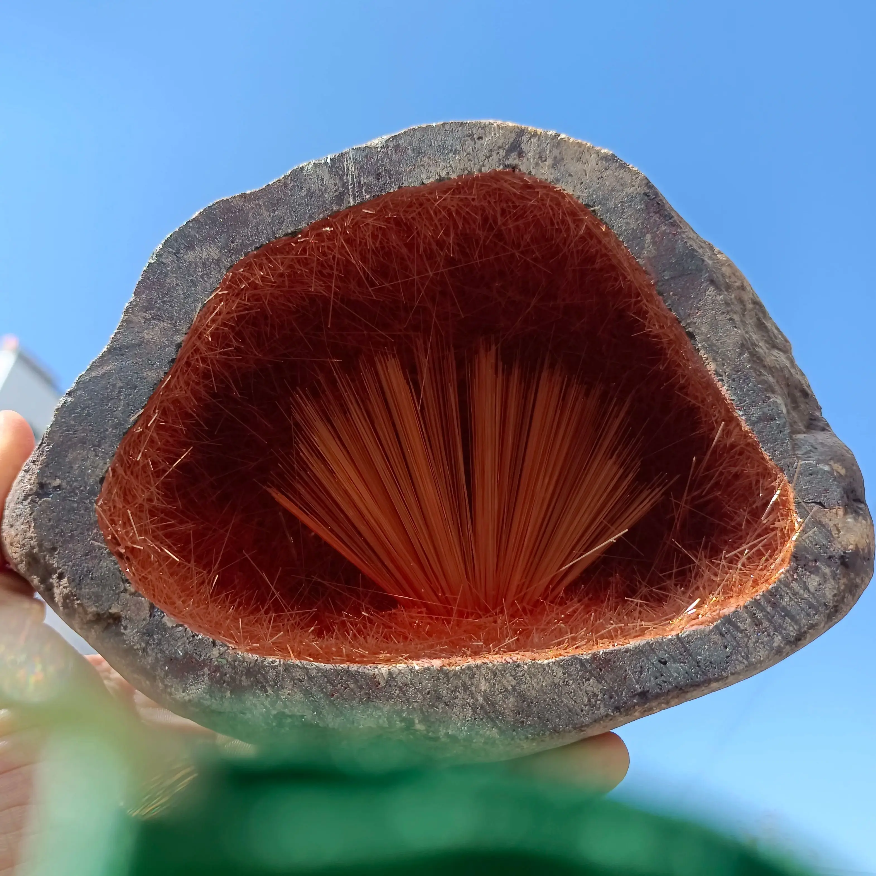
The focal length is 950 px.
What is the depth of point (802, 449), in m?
0.150
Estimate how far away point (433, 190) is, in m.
0.162
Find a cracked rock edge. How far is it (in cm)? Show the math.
Location: (475, 686)
Endpoints: (15, 490), (855, 465)
Span in pixels = √((855 - 15)² + (490 - 465)²) = 840 px
True span ≈ 13.0 cm
Distance = focal length · true span / span in pixels = 950 · 13.0 / 840 = 14.7 cm
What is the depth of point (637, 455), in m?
0.189
